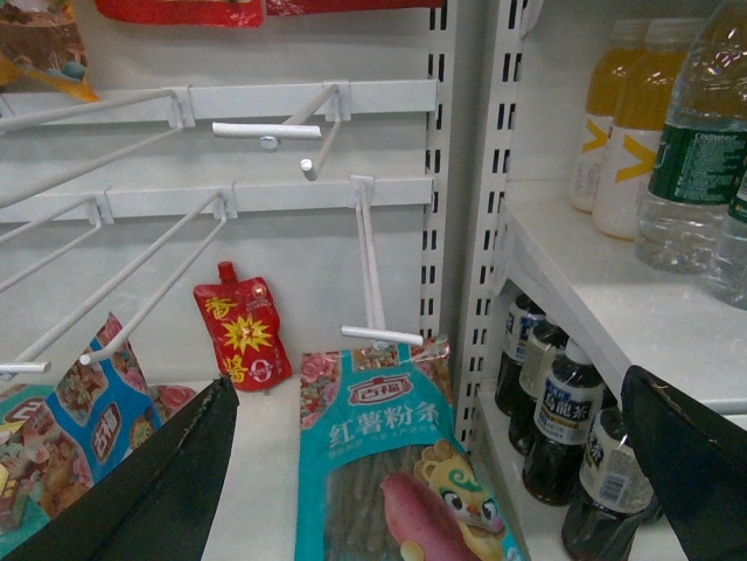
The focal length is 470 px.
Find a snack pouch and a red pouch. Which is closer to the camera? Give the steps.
Snack pouch: at (390, 490), depth ≈ 43.6 cm
Red pouch: at (239, 314), depth ≈ 58.6 cm
Comparison: 43.6 < 58.6
Closer to the camera: snack pouch
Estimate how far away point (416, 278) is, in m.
0.609
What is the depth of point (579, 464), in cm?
49.5
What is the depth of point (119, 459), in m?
0.362
